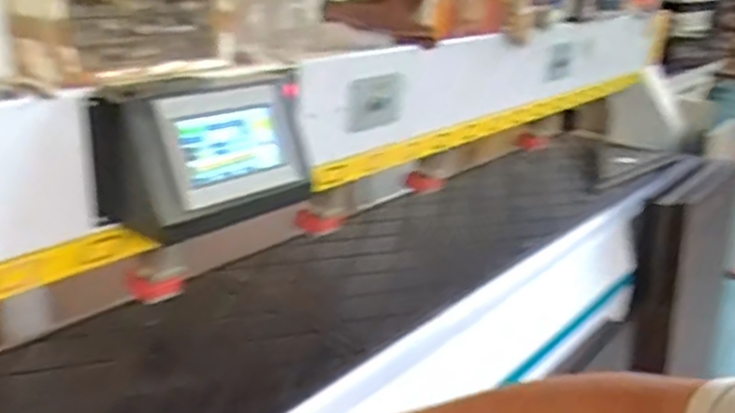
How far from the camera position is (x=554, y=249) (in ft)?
6.156

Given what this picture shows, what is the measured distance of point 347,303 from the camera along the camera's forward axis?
1.473 m

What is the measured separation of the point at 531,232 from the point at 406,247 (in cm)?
40.4

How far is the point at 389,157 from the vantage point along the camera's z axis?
1.413 m

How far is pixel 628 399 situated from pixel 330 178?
37.04 inches

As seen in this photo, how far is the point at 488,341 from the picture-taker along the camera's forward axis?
2.154 meters

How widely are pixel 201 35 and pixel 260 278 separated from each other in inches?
22.57

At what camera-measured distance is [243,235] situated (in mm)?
1614

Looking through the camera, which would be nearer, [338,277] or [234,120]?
[234,120]

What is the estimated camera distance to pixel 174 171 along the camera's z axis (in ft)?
3.100

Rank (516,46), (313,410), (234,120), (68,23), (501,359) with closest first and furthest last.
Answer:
(68,23) < (234,120) < (313,410) < (516,46) < (501,359)

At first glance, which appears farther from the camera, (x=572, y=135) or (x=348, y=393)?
(x=572, y=135)

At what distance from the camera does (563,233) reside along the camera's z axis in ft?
6.396

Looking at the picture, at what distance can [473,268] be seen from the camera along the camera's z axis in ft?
5.601

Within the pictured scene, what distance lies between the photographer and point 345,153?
1.380 m

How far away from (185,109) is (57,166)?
0.181 meters

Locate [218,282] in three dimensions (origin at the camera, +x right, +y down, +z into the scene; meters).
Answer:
(-0.293, 0.150, 1.416)

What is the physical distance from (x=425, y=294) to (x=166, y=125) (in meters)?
0.829

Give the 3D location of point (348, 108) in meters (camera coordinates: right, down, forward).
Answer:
(-0.035, -0.179, 1.318)

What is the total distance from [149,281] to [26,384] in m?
0.246

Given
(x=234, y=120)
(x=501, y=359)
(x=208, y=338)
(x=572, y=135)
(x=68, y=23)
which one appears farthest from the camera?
(x=572, y=135)

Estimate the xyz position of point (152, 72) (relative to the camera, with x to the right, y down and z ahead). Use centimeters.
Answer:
(-29.1, -18.2, 97.6)

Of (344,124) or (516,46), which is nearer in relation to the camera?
(344,124)
